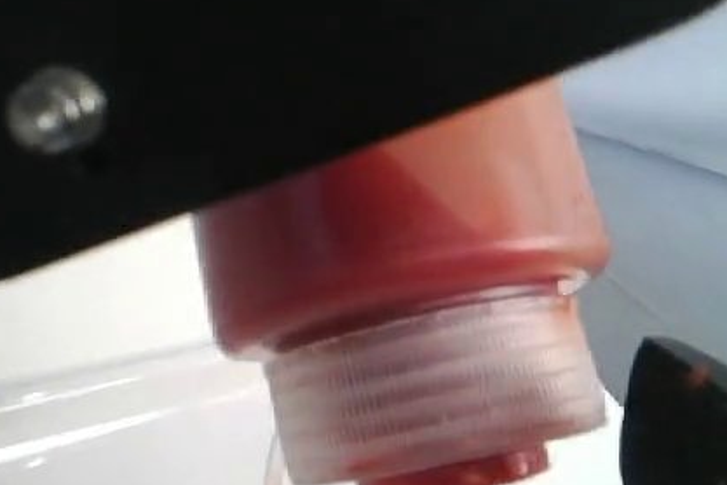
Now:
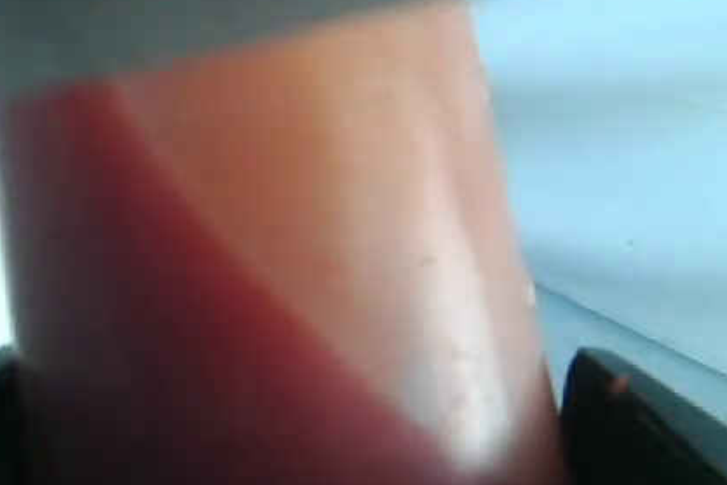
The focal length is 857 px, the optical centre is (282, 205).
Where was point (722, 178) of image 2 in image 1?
out of view
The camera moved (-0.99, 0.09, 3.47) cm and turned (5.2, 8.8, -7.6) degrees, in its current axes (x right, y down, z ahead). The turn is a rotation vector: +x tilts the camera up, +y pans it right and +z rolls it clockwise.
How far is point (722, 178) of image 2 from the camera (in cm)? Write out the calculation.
Same point in image 1: out of view, so can't triangulate
Depth by eye ≈ 93.6 cm
